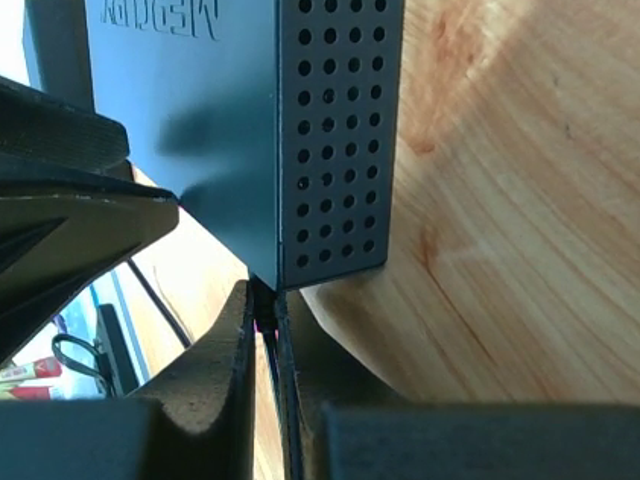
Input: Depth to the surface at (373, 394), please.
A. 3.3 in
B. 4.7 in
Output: A. 3.3 in
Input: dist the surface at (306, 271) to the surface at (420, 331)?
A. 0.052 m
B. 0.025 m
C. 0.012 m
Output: B. 0.025 m
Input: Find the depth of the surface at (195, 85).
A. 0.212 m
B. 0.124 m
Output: B. 0.124 m
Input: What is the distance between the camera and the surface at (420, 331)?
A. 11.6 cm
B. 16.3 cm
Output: A. 11.6 cm
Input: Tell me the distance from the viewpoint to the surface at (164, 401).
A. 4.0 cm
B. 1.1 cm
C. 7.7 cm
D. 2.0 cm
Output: C. 7.7 cm
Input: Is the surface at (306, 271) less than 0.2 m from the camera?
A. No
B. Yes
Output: B. Yes
